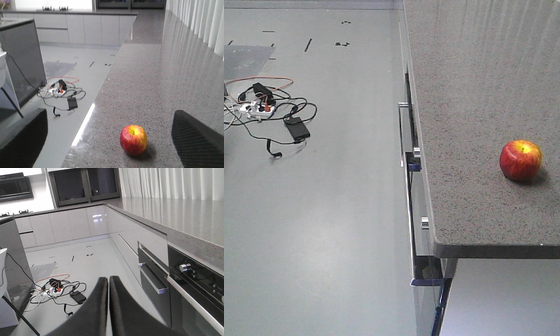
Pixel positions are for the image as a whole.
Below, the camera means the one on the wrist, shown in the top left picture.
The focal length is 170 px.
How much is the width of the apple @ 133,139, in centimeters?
approximately 6.9 cm
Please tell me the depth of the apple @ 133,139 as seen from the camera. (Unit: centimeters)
approximately 42.8 cm
